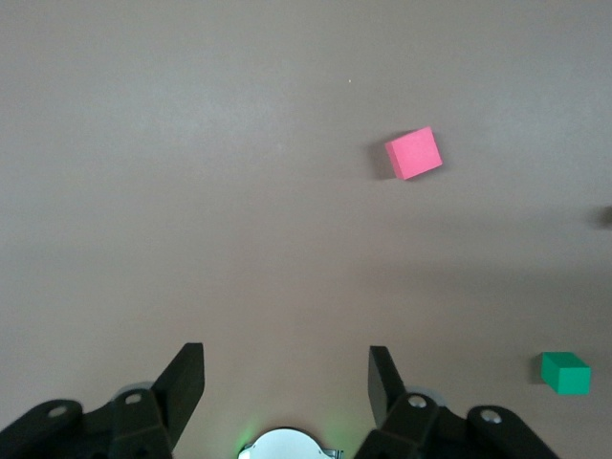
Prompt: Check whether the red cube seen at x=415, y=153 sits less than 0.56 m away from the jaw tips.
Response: Yes.

